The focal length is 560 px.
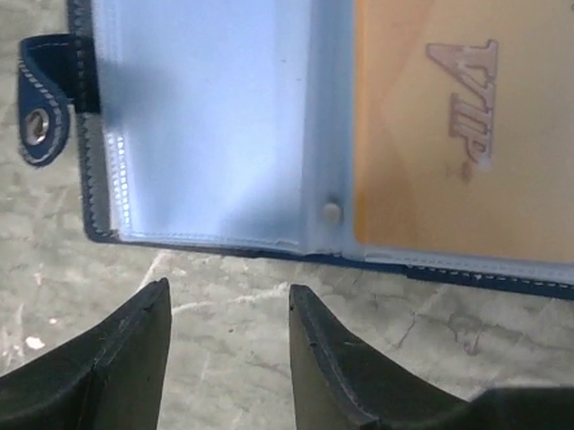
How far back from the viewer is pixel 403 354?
0.171 m

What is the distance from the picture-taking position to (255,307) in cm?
18.2

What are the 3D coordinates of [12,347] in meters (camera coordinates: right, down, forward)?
(-0.111, 0.054, 0.218)

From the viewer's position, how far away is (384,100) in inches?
5.63

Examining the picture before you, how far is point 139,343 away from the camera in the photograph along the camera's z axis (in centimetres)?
10.5

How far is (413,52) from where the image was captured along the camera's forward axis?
0.139 m

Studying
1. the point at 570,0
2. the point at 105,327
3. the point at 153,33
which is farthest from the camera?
the point at 153,33

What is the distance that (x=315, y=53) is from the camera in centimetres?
14.5

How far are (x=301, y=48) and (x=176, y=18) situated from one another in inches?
1.42

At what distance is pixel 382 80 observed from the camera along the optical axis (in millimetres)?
142

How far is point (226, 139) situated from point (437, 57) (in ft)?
0.194

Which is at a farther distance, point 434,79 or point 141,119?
point 141,119

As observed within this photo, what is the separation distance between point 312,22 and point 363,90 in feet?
0.071

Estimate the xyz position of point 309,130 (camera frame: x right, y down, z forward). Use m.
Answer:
(0.005, -0.022, 0.150)

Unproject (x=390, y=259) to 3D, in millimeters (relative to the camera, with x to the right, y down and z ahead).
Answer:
(28, 12, 158)

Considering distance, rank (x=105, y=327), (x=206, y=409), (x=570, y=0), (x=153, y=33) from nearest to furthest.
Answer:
(x=105, y=327) < (x=570, y=0) < (x=153, y=33) < (x=206, y=409)

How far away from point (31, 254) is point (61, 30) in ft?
0.269

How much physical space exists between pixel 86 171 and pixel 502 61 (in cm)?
12.5

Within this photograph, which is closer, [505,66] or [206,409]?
[505,66]

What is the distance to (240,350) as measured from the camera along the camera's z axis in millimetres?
187

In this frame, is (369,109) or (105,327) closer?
(105,327)

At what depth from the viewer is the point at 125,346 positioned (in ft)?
0.314

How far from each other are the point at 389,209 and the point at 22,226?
135 mm
